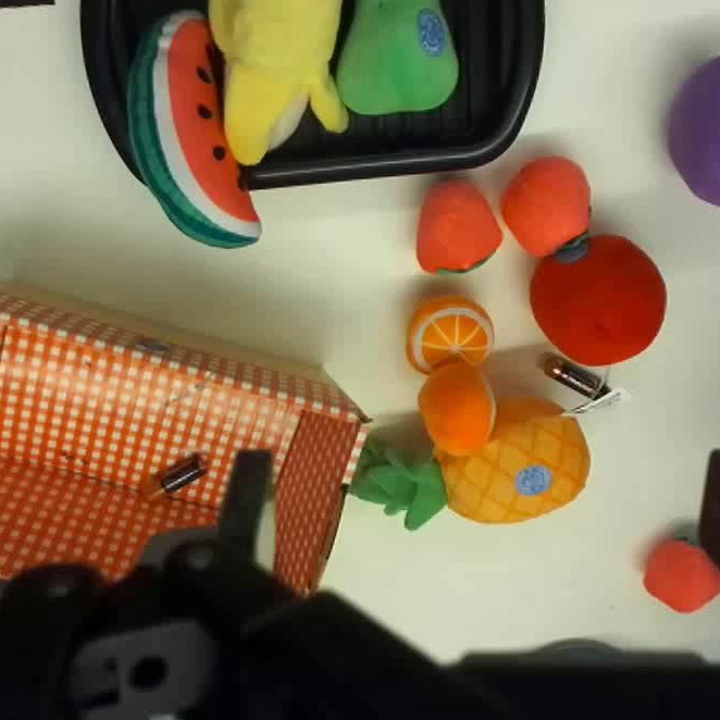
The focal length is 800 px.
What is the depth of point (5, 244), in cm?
52.2
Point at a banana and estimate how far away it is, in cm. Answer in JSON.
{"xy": [284, 45], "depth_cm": 41.6}
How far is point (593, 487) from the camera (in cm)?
60.1
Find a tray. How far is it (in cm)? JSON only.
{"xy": [382, 165], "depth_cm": 47.5}
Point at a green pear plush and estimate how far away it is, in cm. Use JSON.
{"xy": [398, 51], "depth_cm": 41.4}
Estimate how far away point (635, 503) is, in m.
0.607
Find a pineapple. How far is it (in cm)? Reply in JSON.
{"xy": [517, 470], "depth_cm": 50.2}
